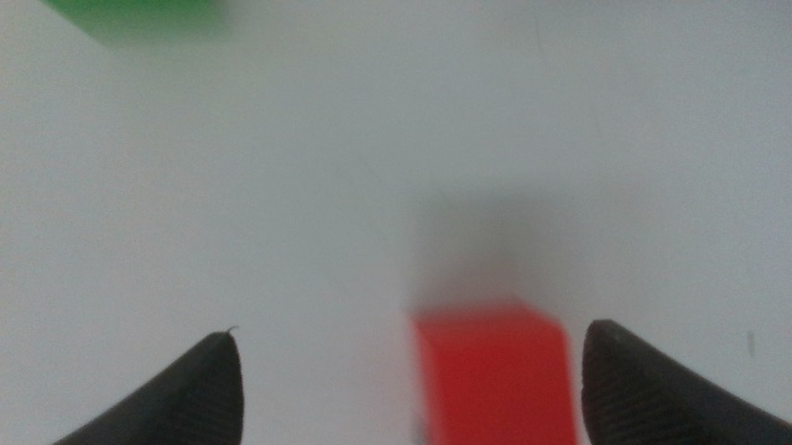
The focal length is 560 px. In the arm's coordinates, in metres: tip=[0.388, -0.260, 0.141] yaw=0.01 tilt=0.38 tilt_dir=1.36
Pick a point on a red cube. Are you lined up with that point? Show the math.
Red cube: pixel (496, 373)
Spot straight below the gripper: (386, 288)
Offset right in the image ≈ 0.035 m
Offset up in the image ≈ -0.026 m
Image right, in the arm's axes = (cos(yaw), sin(yaw)) = (cos(0.01), sin(0.01)) = (1.000, 0.010)
Image up, in the arm's axes = (-sin(yaw), cos(yaw)) = (-0.010, 1.000)
Move = offset right * image right + offset up * image up = 0.035 * (1.000, 0.010) + (-0.026) * (-0.010, 1.000) = (0.035, -0.026) m
Target = tip + move = (0.388, -0.260) + (0.035, -0.026) = (0.423, -0.286) m
Length of the move = sqrt(0.035^2 + (-0.026)^2) = 0.044 m
Lined up (within 0.02 m)? 0.044 >= 0.02, so no
